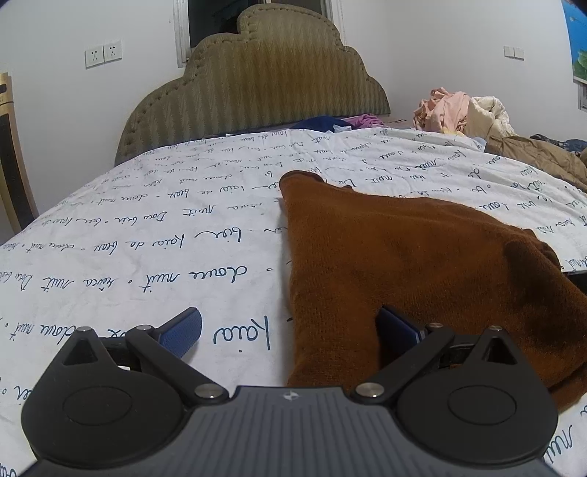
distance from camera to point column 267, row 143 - 0.622 m
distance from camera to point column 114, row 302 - 0.188 m
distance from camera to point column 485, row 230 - 0.164 m
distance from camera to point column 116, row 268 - 0.230 m
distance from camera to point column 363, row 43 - 1.690 m
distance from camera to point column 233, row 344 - 0.155 m
